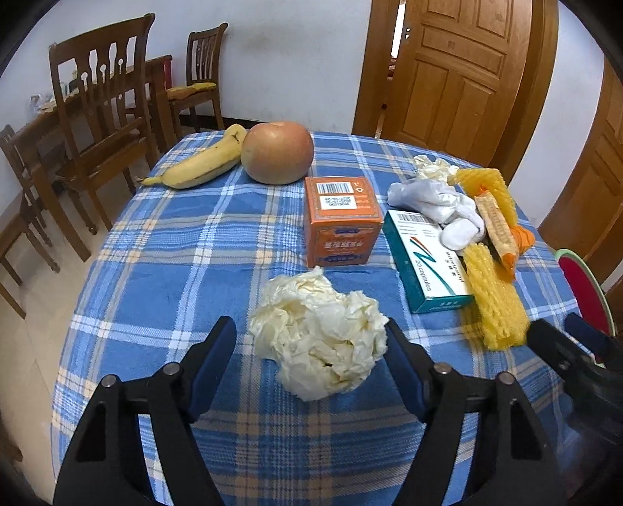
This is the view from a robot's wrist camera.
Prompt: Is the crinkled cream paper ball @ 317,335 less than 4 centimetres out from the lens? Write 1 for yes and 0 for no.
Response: 0

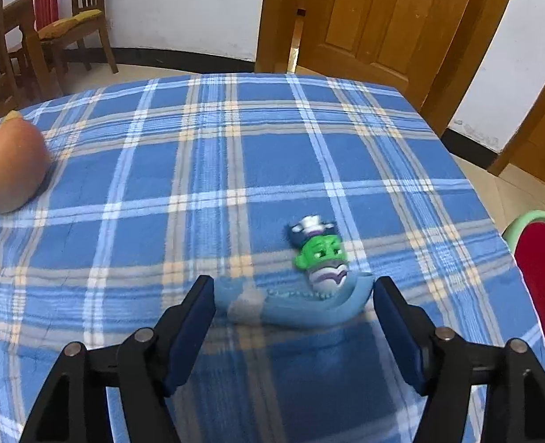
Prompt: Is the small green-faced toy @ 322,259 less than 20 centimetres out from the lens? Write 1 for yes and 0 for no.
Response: 1

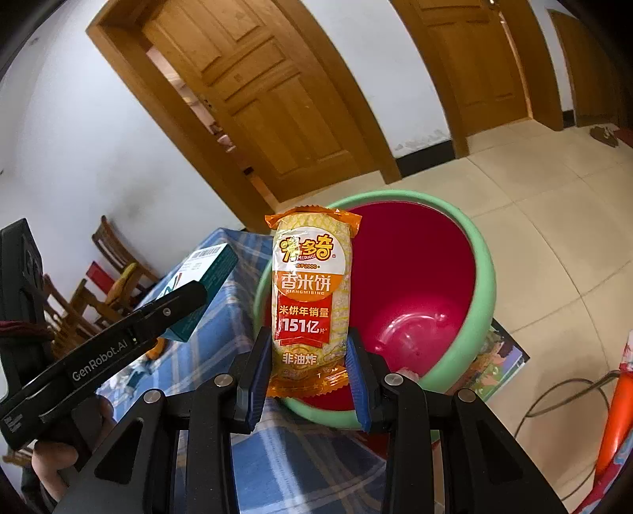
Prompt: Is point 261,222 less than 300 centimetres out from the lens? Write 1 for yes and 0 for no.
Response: 1

